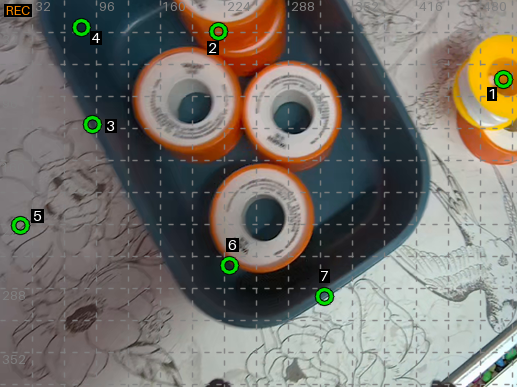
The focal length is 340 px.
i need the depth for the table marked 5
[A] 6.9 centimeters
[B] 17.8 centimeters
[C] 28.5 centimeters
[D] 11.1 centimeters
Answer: [C] 28.5 centimeters
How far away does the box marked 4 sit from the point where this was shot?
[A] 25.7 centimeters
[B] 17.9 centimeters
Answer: [A] 25.7 centimeters
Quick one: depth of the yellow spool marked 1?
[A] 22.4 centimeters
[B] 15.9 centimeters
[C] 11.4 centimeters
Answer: [A] 22.4 centimeters
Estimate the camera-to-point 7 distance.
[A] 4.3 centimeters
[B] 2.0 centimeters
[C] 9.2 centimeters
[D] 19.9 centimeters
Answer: [D] 19.9 centimeters
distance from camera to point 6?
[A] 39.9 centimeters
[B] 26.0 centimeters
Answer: [B] 26.0 centimeters
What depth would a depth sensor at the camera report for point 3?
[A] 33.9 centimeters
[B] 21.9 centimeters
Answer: [B] 21.9 centimeters
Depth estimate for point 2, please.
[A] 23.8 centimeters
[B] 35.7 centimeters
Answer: [A] 23.8 centimeters
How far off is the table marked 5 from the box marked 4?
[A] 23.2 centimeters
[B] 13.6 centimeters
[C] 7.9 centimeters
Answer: [B] 13.6 centimeters
